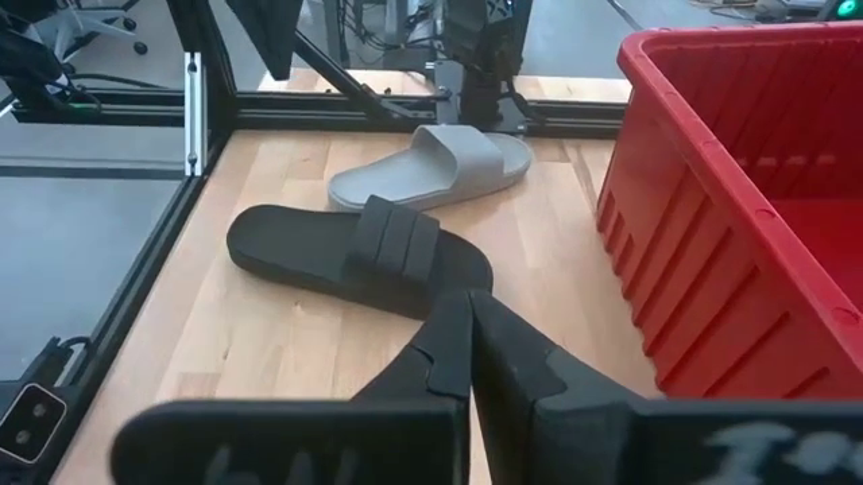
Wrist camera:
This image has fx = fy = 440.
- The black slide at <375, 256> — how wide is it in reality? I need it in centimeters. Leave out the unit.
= 10.1
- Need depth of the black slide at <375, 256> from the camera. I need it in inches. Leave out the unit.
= 15.2
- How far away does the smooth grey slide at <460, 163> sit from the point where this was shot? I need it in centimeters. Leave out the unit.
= 49.4
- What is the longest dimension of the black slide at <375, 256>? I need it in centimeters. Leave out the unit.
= 26.6
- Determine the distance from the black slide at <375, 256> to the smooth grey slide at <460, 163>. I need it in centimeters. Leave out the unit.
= 16.9
